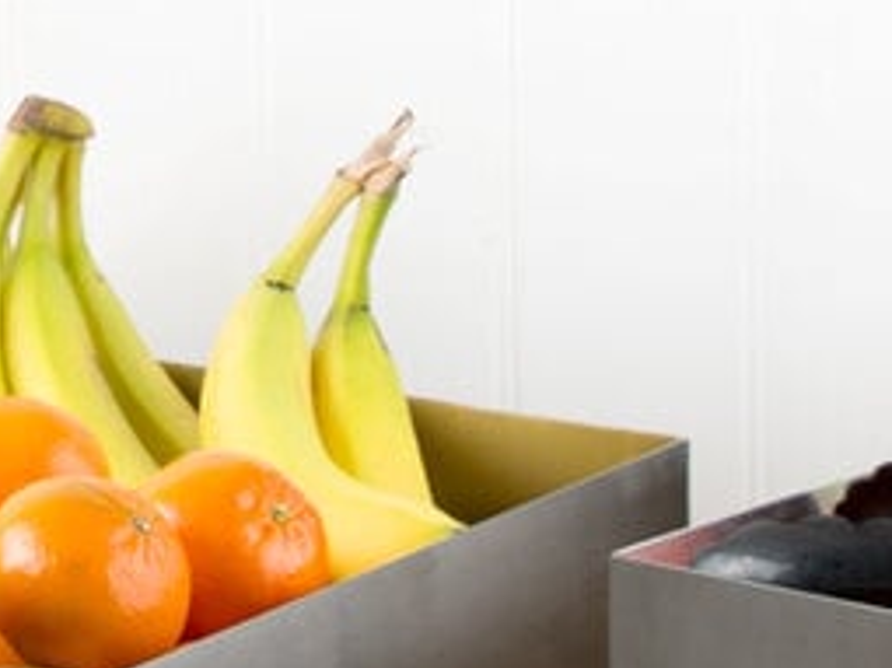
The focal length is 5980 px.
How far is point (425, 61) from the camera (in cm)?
219.3
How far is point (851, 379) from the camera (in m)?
2.182
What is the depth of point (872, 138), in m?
2.147
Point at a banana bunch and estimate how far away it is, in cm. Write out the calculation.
Pixel: (327, 382)
Opposite edges: (334, 176), (344, 575)
Apparent size = √((344 - 334)² + (575 - 176)²) = 399 px
Physical size ≈ 13.7 cm
Depth = focal length · physical size / apparent size = 5980 · 13.7 / 399 = 205.3 cm
